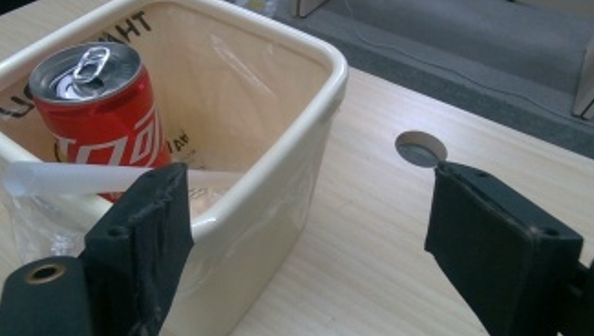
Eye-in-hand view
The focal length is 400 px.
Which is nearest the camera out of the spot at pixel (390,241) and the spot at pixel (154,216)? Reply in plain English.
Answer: Pretty sure it's the spot at pixel (154,216).
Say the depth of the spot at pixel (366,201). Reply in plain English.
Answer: Roughly 345 millimetres from the viewpoint.
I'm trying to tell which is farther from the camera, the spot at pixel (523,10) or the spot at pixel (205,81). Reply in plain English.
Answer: the spot at pixel (523,10)
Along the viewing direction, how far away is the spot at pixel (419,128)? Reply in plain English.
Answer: It's about 411 millimetres away.
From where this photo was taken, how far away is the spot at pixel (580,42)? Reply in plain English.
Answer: I'd estimate 1835 millimetres.
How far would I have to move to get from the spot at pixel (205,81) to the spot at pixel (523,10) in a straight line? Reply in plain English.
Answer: Best guess: 2193 millimetres.
